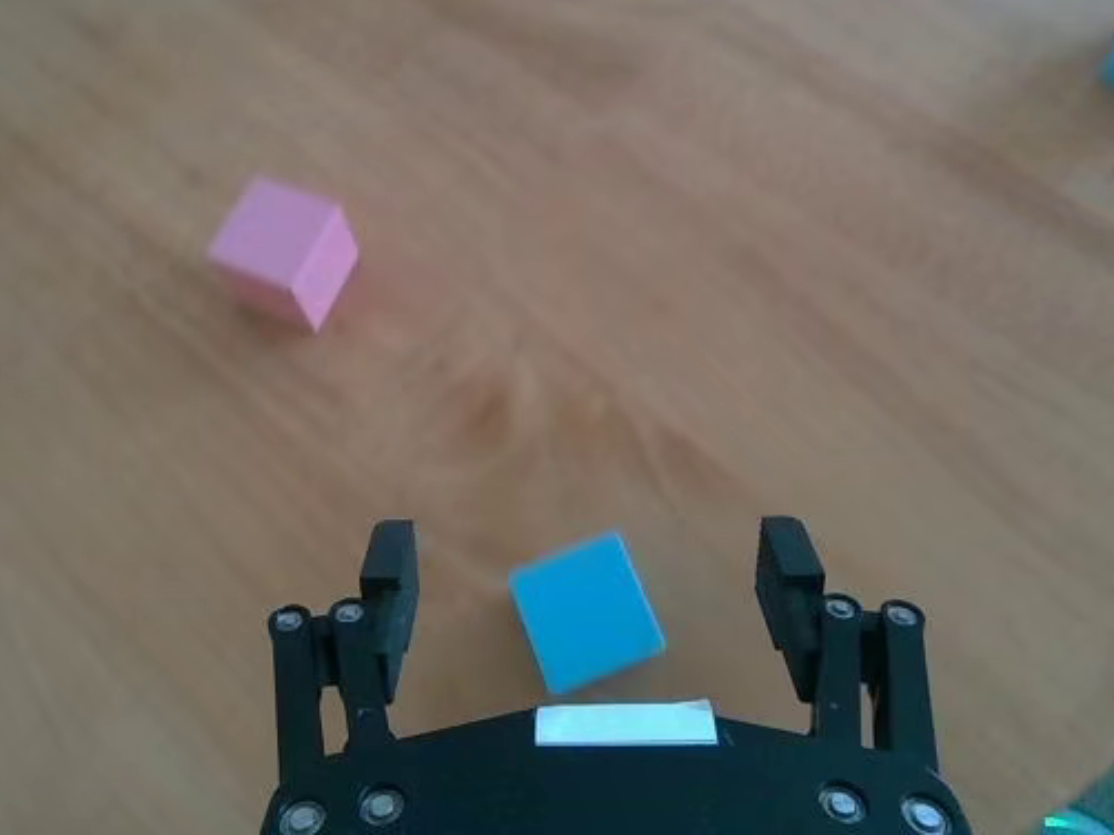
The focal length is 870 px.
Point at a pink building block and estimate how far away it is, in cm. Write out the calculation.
Pixel: (285, 247)
Edge pixels: (224, 220), (345, 281)
Apparent size = √((345 − 224)² + (281 − 220)²) = 136 px
Physical size ≈ 4.1 cm
Depth = focal length × physical size ÷ apparent size = 870 × 4.1 ÷ 136 = 26.2 cm
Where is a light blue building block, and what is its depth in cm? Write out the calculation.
Pixel: (584, 611)
Edge pixels: (561, 551), (611, 675)
Apparent size = √((611 − 561)² + (675 − 551)²) = 134 px
Physical size ≈ 3.1 cm
Depth = focal length × physical size ÷ apparent size = 870 × 3.1 ÷ 134 = 20.1 cm
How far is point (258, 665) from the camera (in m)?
0.24
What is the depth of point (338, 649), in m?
0.14
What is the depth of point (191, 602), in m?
0.24
